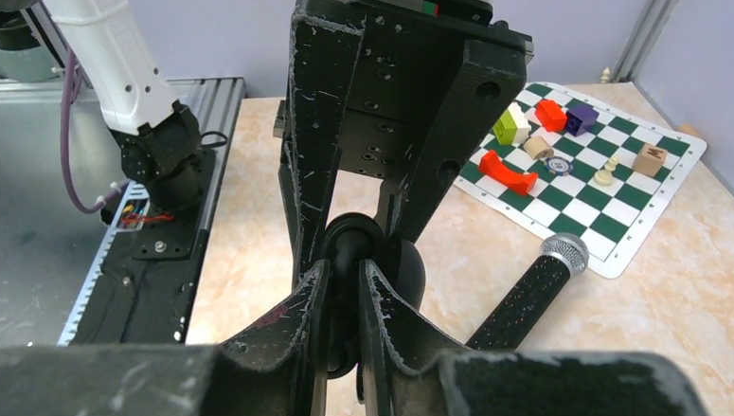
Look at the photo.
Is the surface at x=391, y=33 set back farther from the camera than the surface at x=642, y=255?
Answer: no
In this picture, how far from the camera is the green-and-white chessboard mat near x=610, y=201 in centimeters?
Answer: 55.6 cm
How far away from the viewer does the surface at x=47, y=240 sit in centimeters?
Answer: 50.6 cm
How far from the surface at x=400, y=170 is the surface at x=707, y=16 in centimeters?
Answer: 72.5 cm
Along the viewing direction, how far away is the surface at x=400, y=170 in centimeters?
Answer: 17.4 cm
